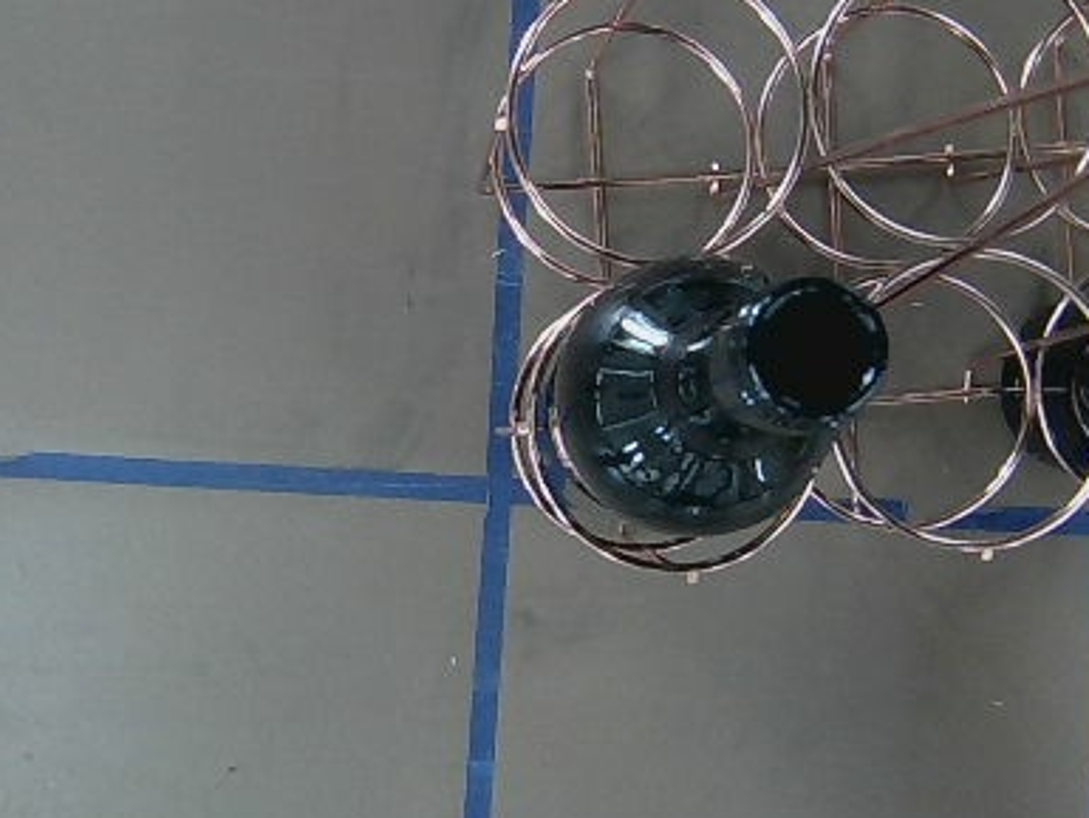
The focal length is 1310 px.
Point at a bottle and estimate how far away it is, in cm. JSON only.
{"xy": [753, 349], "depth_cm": 23.1}
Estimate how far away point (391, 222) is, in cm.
48.0
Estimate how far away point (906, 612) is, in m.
0.487
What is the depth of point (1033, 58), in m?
0.470
